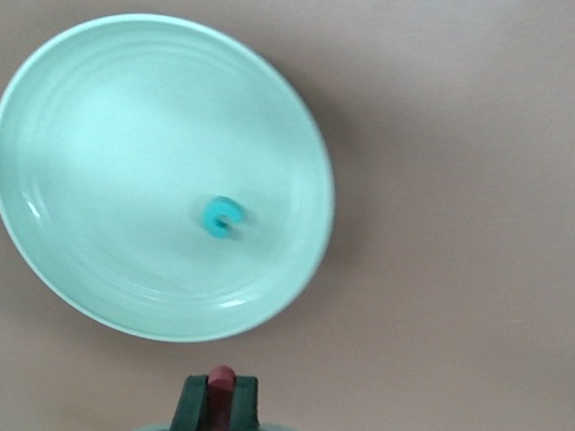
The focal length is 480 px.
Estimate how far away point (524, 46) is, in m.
0.246
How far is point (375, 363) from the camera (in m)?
0.335
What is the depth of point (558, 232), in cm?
28.3
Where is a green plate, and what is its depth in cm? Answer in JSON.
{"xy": [159, 162], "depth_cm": 28.6}
